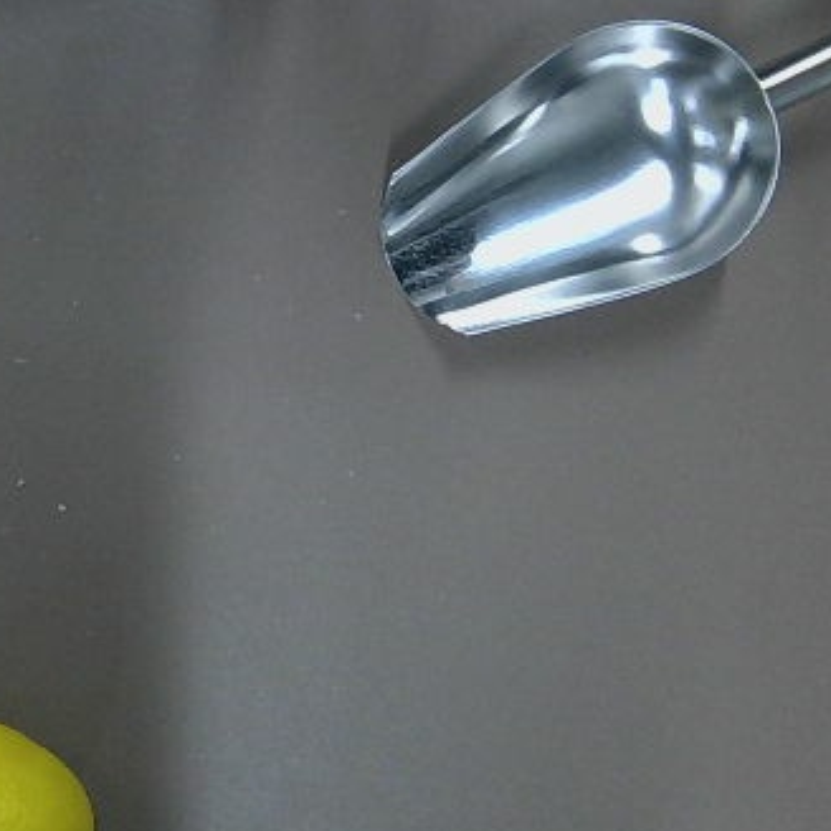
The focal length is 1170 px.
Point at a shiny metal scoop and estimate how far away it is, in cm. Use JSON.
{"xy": [576, 176], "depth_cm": 45.0}
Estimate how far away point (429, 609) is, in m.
0.471
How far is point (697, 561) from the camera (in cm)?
46.8
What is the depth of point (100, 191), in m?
0.479
